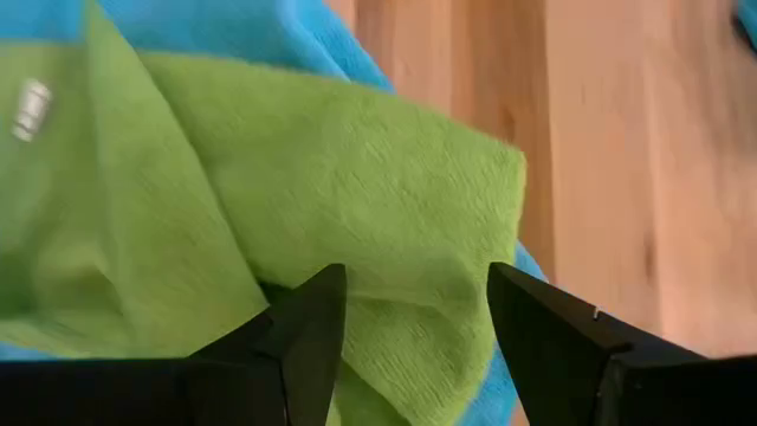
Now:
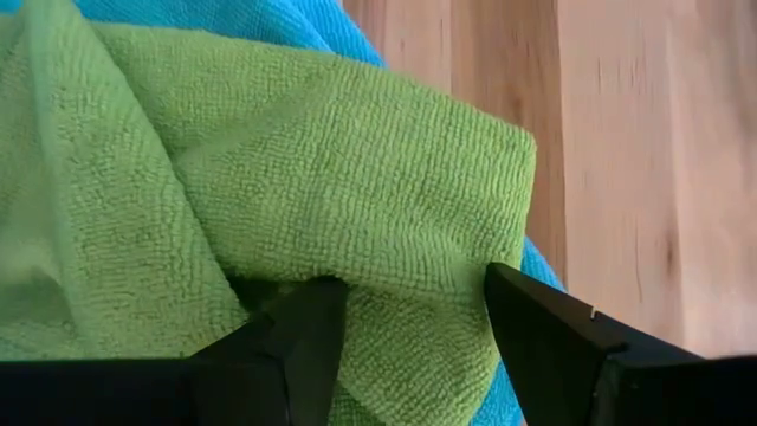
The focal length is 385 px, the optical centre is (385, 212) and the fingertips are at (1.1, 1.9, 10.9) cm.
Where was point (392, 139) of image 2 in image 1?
[397, 157]
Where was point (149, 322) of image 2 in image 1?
[191, 314]
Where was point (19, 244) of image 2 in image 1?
[73, 243]
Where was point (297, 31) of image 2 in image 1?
[314, 56]
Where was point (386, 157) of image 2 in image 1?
[392, 174]
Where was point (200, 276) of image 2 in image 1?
[233, 276]
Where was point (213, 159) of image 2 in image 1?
[243, 175]
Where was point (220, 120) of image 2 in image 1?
[249, 140]
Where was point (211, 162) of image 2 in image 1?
[241, 178]
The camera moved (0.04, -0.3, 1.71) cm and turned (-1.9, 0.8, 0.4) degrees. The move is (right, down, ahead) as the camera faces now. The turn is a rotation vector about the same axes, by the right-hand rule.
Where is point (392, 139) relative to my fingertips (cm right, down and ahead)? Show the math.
In image 1: (397, 157)
Lens distortion: small
Without the rotation = (397, 157) rotated by (1.9, -0.8, -0.4) degrees = (391, 144)
Parallax in y = 144 − 139 = 5 px, too small to triangulate
Estimated depth ≈ 10.6 cm
Right of the camera = (x − centre x) × depth / focal length = (392 − 385) × 10.6 / 385 = 0.2 cm
Down from the camera = (y − centre y) × depth / focal length = (139 − 212) × 10.6 / 385 = -2.0 cm
From the fingertips = (right, down, depth) − fingertips = (0.2, -2.0, 10.6) − (1.1, 1.9, 10.9) = (-0.9, -3.9, -0.3) cm
Would the fingertips close on that exact spot? no
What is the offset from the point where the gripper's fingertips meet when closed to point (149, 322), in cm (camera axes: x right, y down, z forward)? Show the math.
In image 1: (191, 314)
Lens distortion: small
Without the rotation = (191, 314) rotated by (1.9, -0.8, -0.4) degrees = (187, 302)
Parallax in x = 187 − 149 = 38 px
Pixels from centre = 187 − 385 = -198 px
Depth = (focal length × move right − pixels from centre × move ahead) / parallax = (385 × 0.04 − (-198) × 1.71) / 38 = (15.4 − (-338.58)) / 38 = 353.98 / 38 = 9.3 cm
Right of the camera = (x − centre x) × depth / focal length = (149 − 385) × 9.3 / 385 = -5.7 cm
Down from the camera = (y − centre y) × depth / focal length = (322 − 212) × 9.3 / 385 = 2.7 cm
From the fingertips = (right, down, depth) − fingertips = (-5.7, 2.7, 9.3) − (1.1, 1.9, 10.9) = (-6.8, 0.8, -1.6) cm
Would the fingertips close on that exact spot? no
